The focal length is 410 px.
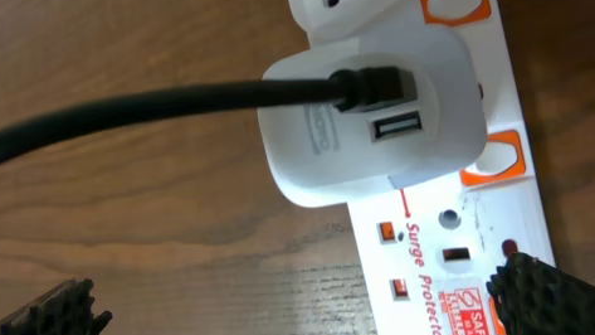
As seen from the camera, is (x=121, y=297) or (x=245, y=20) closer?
(x=245, y=20)

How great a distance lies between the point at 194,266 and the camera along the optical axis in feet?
0.729

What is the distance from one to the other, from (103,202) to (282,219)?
117 millimetres

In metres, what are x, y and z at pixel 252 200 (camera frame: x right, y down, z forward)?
(-0.023, 0.016, 0.203)

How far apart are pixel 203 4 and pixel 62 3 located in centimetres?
10.0

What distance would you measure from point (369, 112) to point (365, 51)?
0.69 inches

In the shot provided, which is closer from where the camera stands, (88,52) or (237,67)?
(237,67)

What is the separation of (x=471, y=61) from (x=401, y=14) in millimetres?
37

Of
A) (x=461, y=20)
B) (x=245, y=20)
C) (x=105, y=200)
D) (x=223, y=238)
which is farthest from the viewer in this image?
(x=105, y=200)

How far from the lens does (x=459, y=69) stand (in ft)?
0.362

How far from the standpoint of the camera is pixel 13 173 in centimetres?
26.8

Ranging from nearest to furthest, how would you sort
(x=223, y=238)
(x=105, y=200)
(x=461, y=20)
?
1. (x=461, y=20)
2. (x=223, y=238)
3. (x=105, y=200)

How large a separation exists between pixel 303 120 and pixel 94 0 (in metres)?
0.173

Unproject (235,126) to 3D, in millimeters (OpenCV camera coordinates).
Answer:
(-31, -20, 200)

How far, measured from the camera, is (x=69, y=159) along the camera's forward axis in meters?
0.247

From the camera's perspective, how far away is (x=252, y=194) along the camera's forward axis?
7.97 inches

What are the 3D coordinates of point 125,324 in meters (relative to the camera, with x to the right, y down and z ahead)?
(-0.106, 0.097, 0.249)

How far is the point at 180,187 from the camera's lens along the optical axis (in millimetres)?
218

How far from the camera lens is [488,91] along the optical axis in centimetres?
13.7

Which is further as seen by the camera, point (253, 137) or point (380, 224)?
point (253, 137)

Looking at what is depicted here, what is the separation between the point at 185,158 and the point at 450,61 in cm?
14.7

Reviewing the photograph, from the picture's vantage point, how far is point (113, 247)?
0.243 meters

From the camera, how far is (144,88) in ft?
0.714
